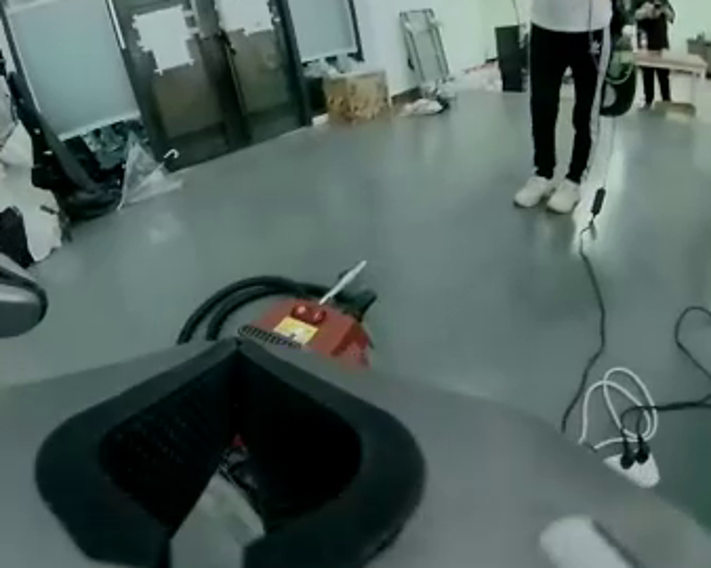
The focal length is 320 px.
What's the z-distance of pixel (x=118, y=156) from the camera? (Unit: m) 2.18
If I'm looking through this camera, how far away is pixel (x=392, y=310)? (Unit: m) 1.13
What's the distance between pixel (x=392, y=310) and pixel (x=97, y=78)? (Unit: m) 2.80
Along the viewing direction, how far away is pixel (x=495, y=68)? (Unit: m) 4.17
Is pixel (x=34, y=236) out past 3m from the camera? No.
